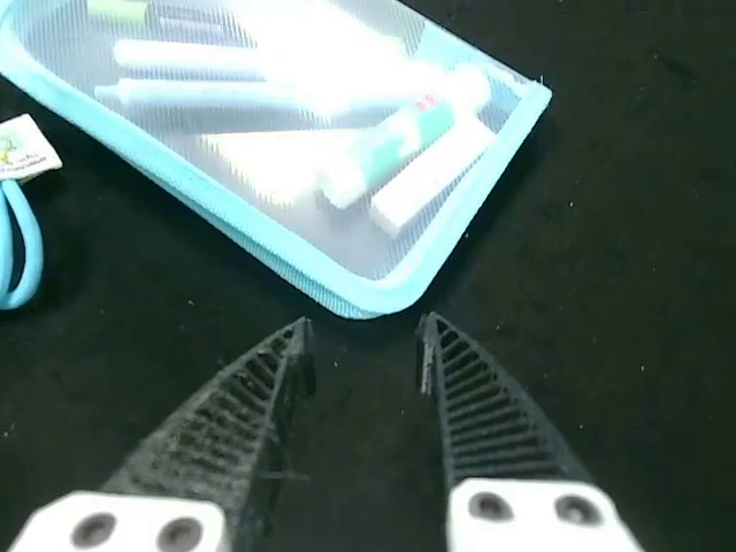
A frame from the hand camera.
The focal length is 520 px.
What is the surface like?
Dark, nearly black, with tiny specks
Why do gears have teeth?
The teeth mesh with other gears so that they can pass on motion without slipping.
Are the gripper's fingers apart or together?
Apart
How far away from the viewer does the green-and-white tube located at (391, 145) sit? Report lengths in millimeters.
233 millimetres
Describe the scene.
A see-through pouch with light blue edging lies on a dark surface, with several pale, slender items and a green-and-white tube inside. A light blue cord and a small white tag are at the left. Two dark, ridged gripper fingers reach in from the bottom.
